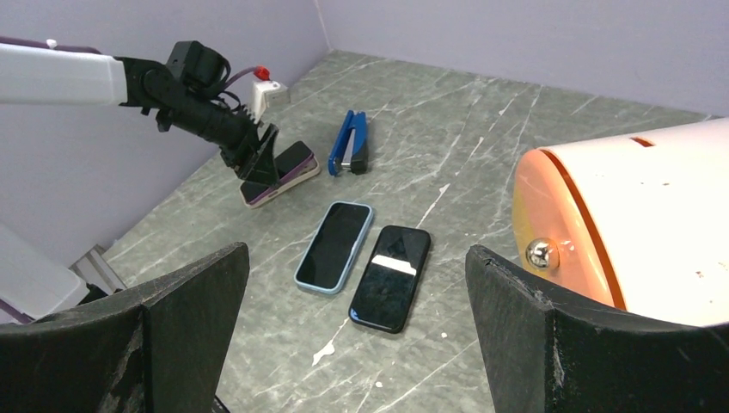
Relative to the hand, does the phone located at x=393, y=271 fall on the left or right? Return JSON. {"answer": "right"}
Forward distance along the tool axis, fingertips to the phone located at x=393, y=271 (millimetres)? No need to be exact. Return JSON. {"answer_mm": 175}
